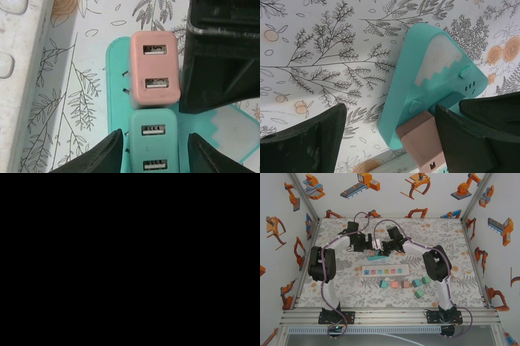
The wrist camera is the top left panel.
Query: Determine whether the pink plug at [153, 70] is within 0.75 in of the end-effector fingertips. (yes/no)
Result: no
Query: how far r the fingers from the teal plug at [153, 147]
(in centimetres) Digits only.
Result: 2.3
